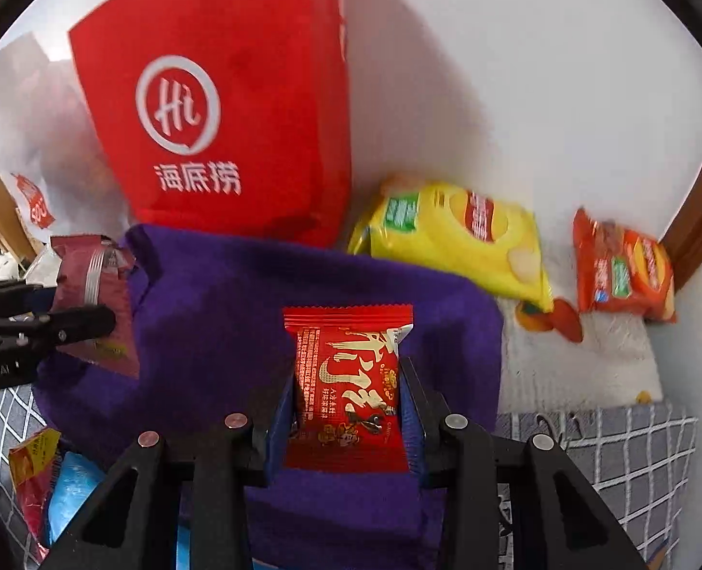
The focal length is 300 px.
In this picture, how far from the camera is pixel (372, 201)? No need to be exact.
26 centimeters
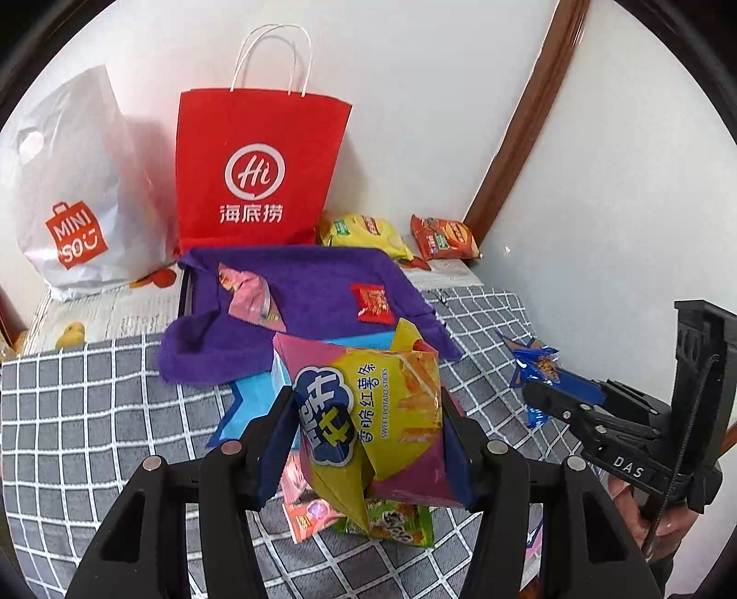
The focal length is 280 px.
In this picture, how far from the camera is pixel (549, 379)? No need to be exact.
17 centimeters
